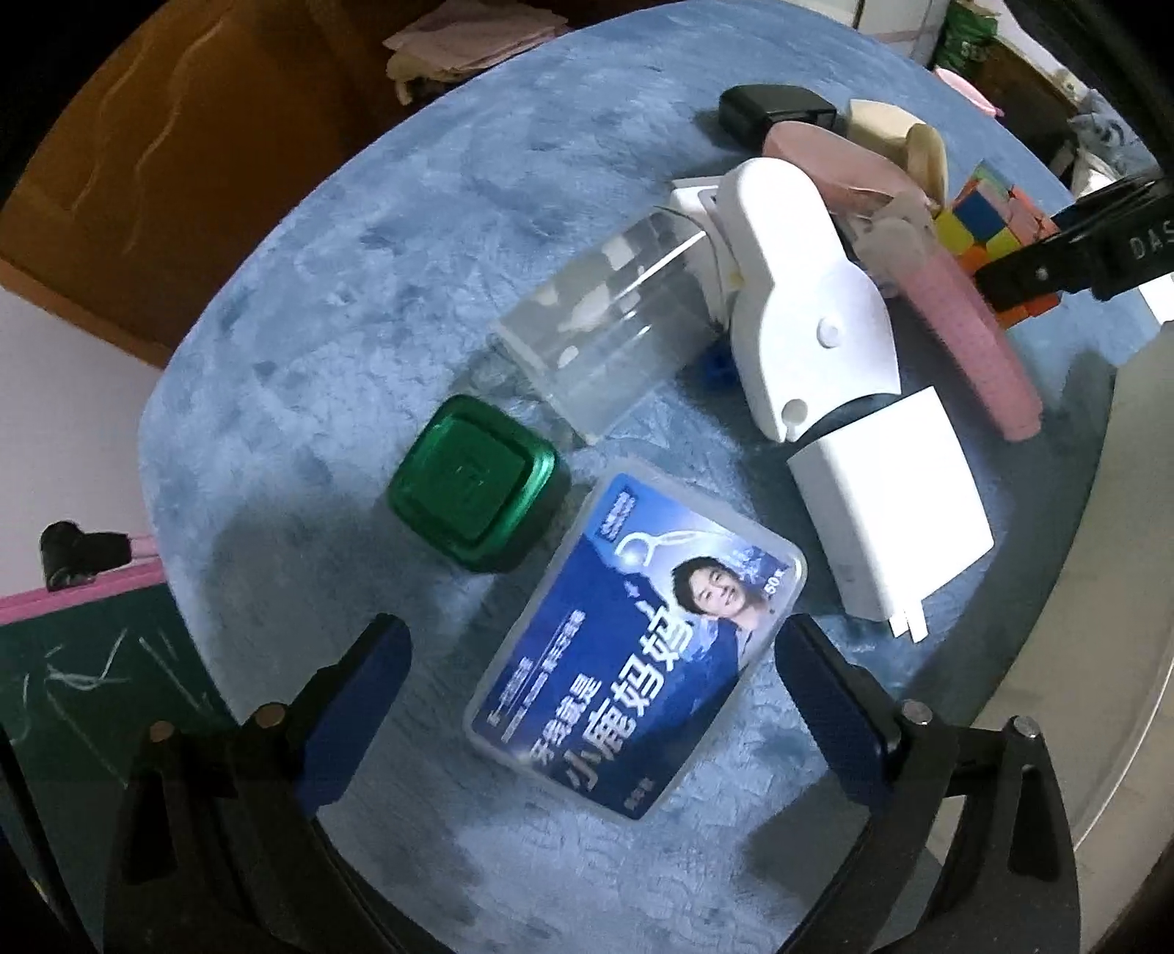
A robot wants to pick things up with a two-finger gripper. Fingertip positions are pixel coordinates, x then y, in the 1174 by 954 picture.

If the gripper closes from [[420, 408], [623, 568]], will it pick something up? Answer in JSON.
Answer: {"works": true}

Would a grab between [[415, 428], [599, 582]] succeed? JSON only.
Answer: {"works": true}

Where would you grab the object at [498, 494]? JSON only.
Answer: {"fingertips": [[431, 602], [566, 383]]}

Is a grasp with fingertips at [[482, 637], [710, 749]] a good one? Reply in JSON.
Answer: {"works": true}

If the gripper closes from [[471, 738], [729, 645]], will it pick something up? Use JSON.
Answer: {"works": false, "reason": "finger_hits_object"}

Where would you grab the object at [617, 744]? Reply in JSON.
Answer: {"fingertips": [[484, 630], [744, 702]]}

